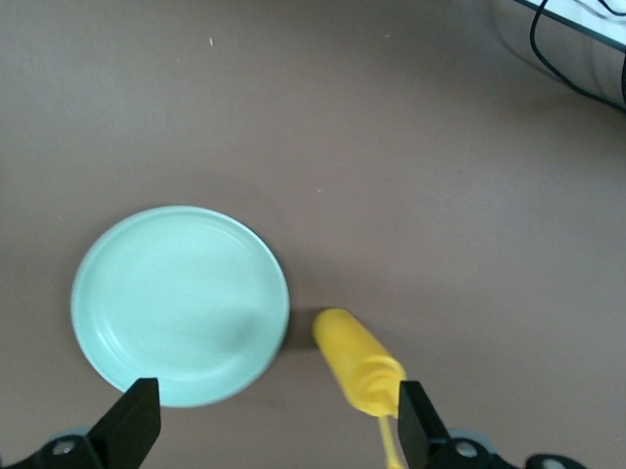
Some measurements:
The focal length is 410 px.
What is the depth separation between point column 136, row 28 and point column 548, row 168, the farther of the two in centimetres?
10.3 centimetres
If I'm looking through this camera, how far away is point column 179, row 288 in centimetres?
40.5 centimetres
Out of point column 266, row 467 and point column 446, row 467, which is closer in?
Point column 446, row 467
In this picture, how far from the camera is point column 371, row 187 in centimetres?
43.9 centimetres
